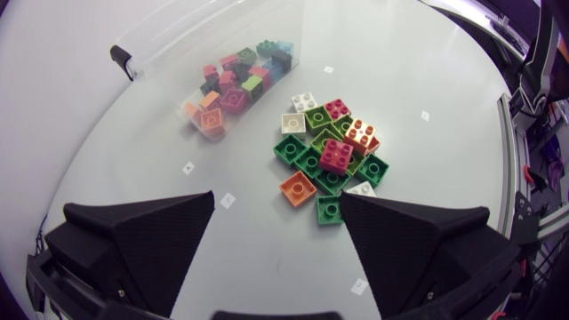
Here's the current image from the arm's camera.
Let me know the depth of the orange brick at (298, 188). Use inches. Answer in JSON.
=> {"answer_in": 9.1}
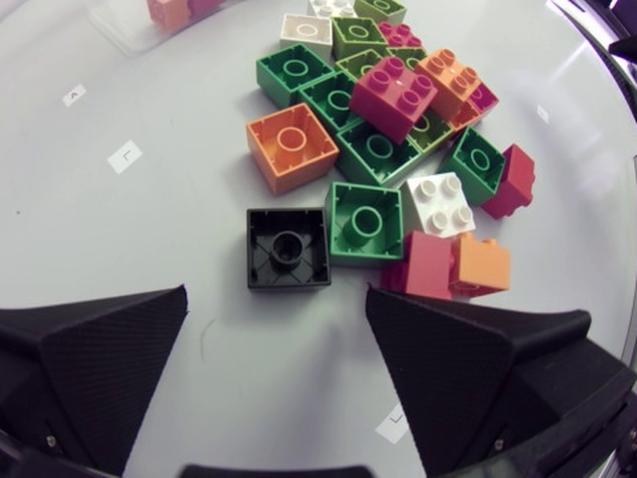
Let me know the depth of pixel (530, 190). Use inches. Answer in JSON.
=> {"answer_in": 5.4}
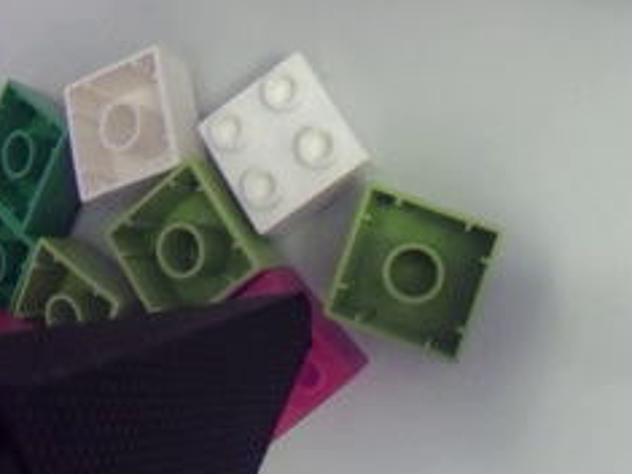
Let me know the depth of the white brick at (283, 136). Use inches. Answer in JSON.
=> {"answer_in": 5.5}
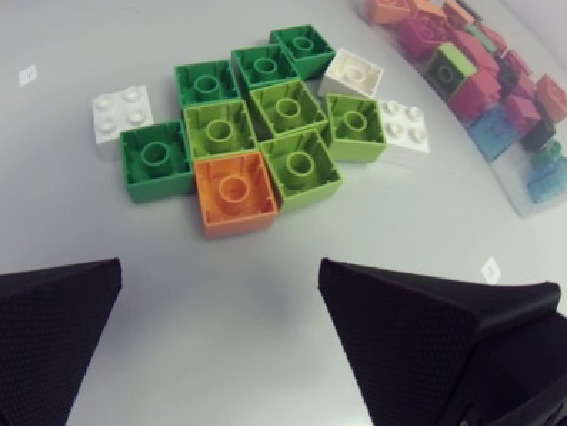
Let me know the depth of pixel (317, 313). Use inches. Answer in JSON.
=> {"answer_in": 5.9}
